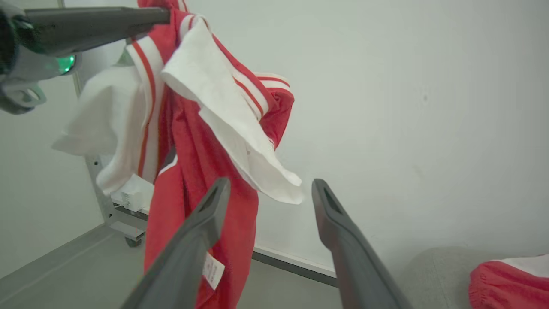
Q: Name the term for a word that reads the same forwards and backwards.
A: A palindrome
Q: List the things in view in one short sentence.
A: There is a hanging red and white garment, another robot arm, two dark gripper fingers, a pale wall, a grey floor and more red and white fabric at the right.
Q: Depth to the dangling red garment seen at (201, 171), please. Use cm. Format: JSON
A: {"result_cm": 16.4}
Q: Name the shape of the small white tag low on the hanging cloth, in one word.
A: Rectangular
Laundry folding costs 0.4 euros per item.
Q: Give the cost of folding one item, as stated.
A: 0.4 euros
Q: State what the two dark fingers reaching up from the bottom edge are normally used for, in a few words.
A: Gripping and holding objects
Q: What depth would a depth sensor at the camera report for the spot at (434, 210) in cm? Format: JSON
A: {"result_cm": 49.0}
